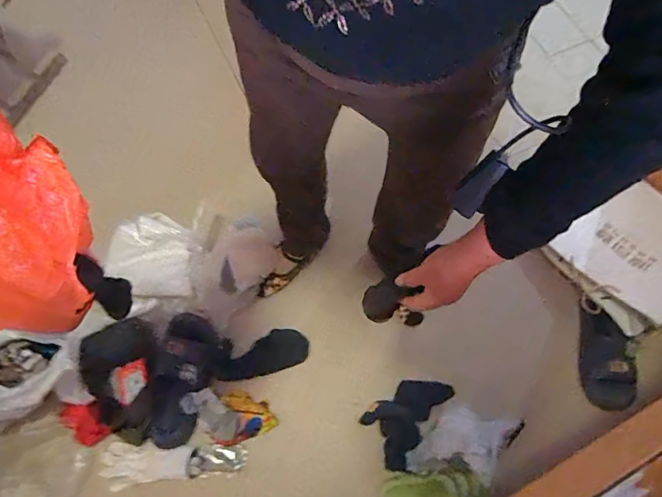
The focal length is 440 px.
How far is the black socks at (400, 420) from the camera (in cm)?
99.4
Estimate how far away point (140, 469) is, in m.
0.940
